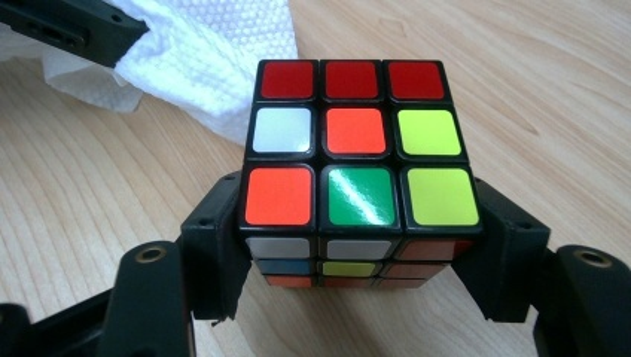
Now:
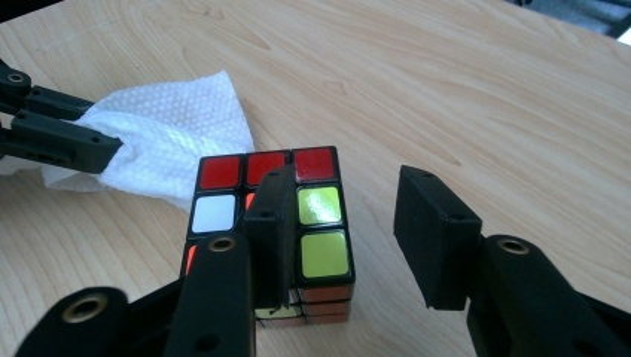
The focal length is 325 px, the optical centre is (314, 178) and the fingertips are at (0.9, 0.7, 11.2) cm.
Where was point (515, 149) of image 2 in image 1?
[602, 123]
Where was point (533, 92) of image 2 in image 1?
[627, 59]
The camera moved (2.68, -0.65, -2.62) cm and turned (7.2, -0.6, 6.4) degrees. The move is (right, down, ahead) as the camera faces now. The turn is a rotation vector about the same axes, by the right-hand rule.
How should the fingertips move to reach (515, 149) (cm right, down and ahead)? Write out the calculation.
Match in image 1: (602, 123)
Lens distortion: small
Corrected for the turn = (602, 123) rotated by (-7.2, 0.6, -6.4) degrees = (597, 132)
Disparity in x = 597 − 515 = 82 px
Pixels from centre = 597 − 314 = 283 px
Depth = (focal length × move right − pixels from centre × move ahead) ÷ disparity = (325 × 2.68 − 283 × (-2.62)) ÷ 82 = (871 − (-741.46)) ÷ 82 = 1612.46 ÷ 82 = 19.7 cm
Right of the camera = (x − centre x) × depth ÷ focal length = (515 − 314) × 19.7 ÷ 325 = 12.2 cm
Down from the camera = (y − centre y) × depth ÷ focal length = (149 − 178) × 19.7 ÷ 325 = -1.8 cm
From the fingertips = (right, down, depth) − fingertips = (12.2, -1.8, 19.7) − (0.9, 0.7, 11.2) = (11.3, -2.5, 8.5) cm
If I closed now, would that point be between the fingertips? no
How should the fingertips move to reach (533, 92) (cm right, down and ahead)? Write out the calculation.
Match in image 1: (627, 59)
Lens distortion: small
Corrected for the turn = (627, 59) rotated by (-7.2, 0.6, -6.4) degrees = (607, 70)
Disparity in x = 607 − 533 = 74 px
Pixels from centre = 607 − 314 = 293 px
Depth = (focal length × move right − pixels from centre × move ahead) ÷ disparity = (325 × 2.68 − 293 × (-2.62)) ÷ 74 = (871 − (-767.66)) ÷ 74 = 1638.66 ÷ 74 = 22.1 cm
Right of the camera = (x − centre x) × depth ÷ focal length = (533 − 314) × 22.1 ÷ 325 = 14.9 cm
Down from the camera = (y − centre y) × depth ÷ focal length = (92 − 178) × 22.1 ÷ 325 = -5.8 cm
From the fingertips = (right, down, depth) − fingertips = (14.9, -5.8, 22.1) − (0.9, 0.7, 11.2) = (14.0, -6.5, 10.9) cm
If I closed now, would that point be between the fingertips? no
